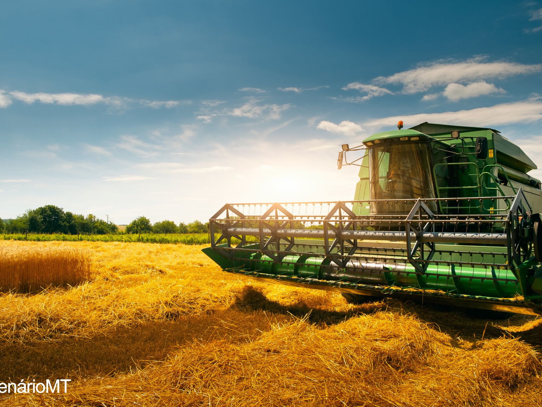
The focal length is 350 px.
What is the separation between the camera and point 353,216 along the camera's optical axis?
5302mm

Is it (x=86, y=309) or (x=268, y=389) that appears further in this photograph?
(x=86, y=309)

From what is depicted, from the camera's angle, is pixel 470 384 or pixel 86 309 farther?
pixel 86 309

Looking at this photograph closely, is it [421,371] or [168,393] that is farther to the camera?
[421,371]

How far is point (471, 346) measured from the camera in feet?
13.5

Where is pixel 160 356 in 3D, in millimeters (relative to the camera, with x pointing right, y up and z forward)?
(-1214, -1666, 3790)

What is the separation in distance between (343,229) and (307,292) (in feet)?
6.66

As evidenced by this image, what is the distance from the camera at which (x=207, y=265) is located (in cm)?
1243

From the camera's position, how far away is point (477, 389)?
3.11 meters

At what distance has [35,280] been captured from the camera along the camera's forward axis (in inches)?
305

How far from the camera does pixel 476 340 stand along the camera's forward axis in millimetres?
4313

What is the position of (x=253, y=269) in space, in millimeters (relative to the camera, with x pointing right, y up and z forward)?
(-298, -1122, 6004)

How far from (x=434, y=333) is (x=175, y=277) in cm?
651

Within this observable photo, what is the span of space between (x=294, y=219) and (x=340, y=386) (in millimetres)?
2637

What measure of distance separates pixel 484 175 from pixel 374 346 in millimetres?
4383

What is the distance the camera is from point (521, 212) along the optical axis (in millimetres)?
4195

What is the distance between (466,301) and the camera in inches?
172

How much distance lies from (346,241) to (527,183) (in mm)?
6158

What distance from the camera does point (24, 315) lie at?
5.06m

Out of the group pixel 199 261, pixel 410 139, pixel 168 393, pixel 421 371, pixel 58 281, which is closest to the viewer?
pixel 168 393

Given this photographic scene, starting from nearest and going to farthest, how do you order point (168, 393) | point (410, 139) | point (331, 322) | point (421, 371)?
point (168, 393), point (421, 371), point (331, 322), point (410, 139)

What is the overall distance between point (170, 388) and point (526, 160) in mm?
9664

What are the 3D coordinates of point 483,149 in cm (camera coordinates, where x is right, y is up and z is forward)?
(322, 81, 548)
